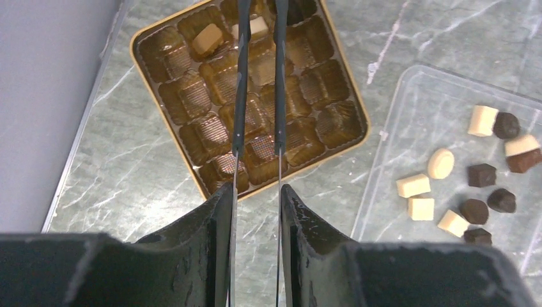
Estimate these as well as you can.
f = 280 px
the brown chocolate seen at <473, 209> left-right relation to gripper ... right
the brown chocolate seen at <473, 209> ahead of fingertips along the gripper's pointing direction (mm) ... 84
